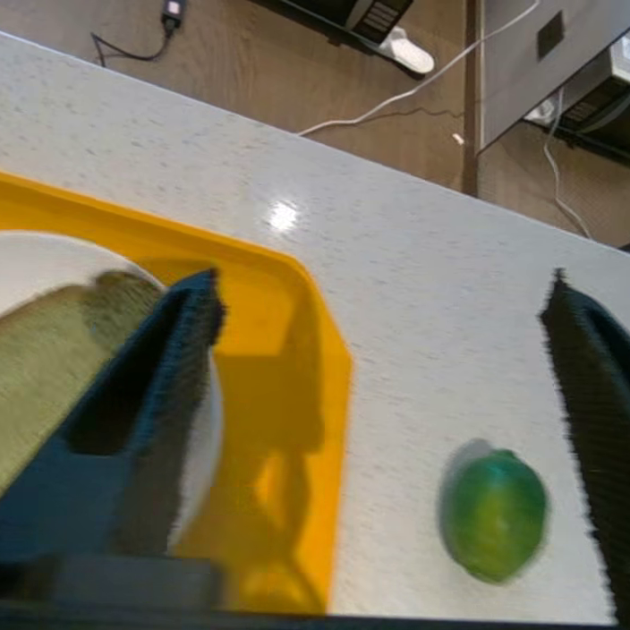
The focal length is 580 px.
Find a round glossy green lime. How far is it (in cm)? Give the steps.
Location: (494, 514)
Edge pixels: (461, 567), (523, 461)
Span in the image = sqrt((523 - 461)**2 + (567 - 461)**2) = 123 px
Physical span ~ 8.0 cm
Distance = focal length * physical span / span in the image = 580 * 8.0 / 123 = 37.7 cm
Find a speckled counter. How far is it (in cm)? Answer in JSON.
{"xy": [423, 295], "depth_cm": 45.2}
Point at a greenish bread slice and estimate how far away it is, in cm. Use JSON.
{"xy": [12, 386], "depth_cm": 28.8}
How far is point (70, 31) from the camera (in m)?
1.284
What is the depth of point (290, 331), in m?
0.394
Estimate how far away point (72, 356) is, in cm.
30.2
